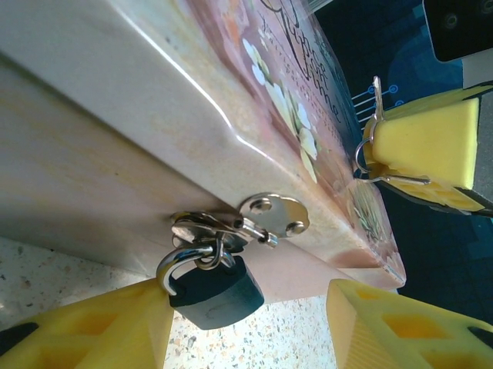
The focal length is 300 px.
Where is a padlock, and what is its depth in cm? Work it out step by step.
Position in the image: (214, 297)
Endpoints: (171, 306), (244, 263)
Apparent size = √((244 − 171)² + (306 − 263)²) = 85 px
True size ≈ 2.3 cm
Depth = focal length × true size ÷ apparent size = 300 × 2.3 ÷ 85 = 8.1 cm
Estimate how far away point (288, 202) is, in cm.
6.7
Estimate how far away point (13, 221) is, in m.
0.081
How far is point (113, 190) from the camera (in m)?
0.069
